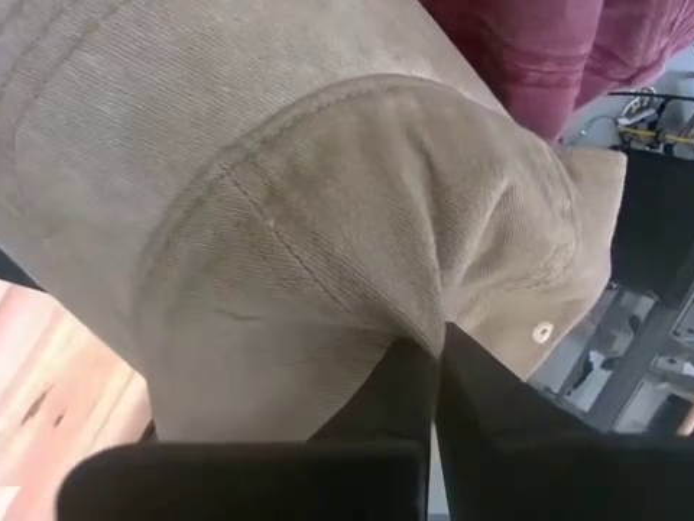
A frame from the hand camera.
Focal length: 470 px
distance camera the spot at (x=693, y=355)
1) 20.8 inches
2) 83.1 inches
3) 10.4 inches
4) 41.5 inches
2
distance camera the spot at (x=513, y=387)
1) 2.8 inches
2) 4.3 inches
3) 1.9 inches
1
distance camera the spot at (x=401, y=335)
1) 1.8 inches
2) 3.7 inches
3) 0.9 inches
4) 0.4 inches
2
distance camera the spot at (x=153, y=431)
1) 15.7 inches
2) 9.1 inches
1
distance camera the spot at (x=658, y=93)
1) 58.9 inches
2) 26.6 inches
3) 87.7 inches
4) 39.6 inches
3
